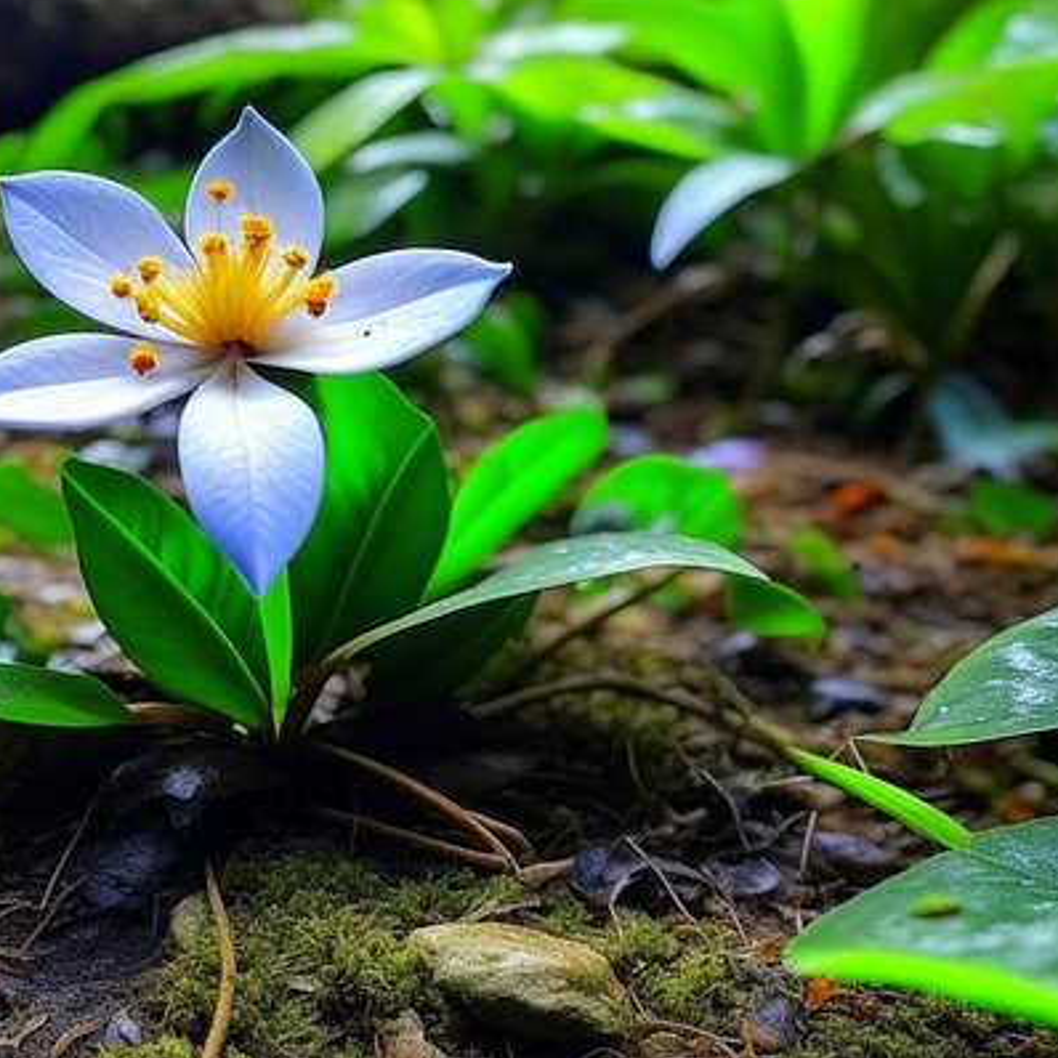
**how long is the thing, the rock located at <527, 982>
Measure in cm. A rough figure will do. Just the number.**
3

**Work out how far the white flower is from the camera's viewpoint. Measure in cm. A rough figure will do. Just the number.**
23

